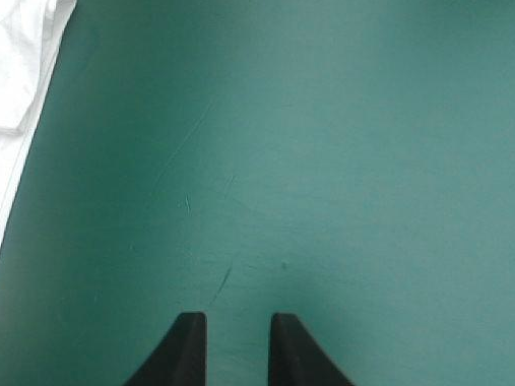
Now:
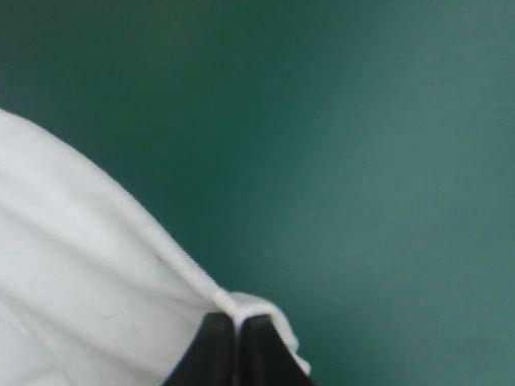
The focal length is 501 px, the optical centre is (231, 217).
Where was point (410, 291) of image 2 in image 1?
[191, 17]
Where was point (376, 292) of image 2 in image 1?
[167, 25]
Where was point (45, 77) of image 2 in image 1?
out of view
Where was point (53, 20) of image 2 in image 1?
out of view
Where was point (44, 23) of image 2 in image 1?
out of view
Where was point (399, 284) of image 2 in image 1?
[182, 15]
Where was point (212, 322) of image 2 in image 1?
on the gripper
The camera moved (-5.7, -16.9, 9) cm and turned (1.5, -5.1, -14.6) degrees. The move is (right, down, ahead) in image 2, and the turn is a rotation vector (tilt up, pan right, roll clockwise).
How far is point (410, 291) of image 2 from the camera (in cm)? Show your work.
In image 1: (191, 17)
Lens distortion: small
Corrected for the turn = (191, 17) rotated by (-1.5, 5.1, 14.6) degrees = (285, 34)
Shift in y = 34 - 291 = -257 px
Pixels from centre = 34 - 217 = -183 px
Depth = (focal length * move down - pixels from centre * move ahead) / shift = (501 * (-16.9) - (-183) * 9) / (-257) = (-8466.9 - (-1647)) / (-257) = -6819.9 / (-257) = 26.5 cm
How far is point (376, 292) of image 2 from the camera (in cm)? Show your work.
In image 1: (167, 25)
Lens distortion: small
Corrected for the turn = (167, 25) rotated by (-1.5, 5.1, 14.6) degrees = (260, 36)
Shift in y = 36 - 292 = -256 px
Pixels from centre = 36 - 217 = -181 px
Depth = (focal length * move down - pixels from centre * move ahead) / shift = (501 * (-16.9) - (-181) * 9) / (-256) = (-8466.9 - (-1629)) / (-256) = -6837.9 / (-256) = 26.7 cm
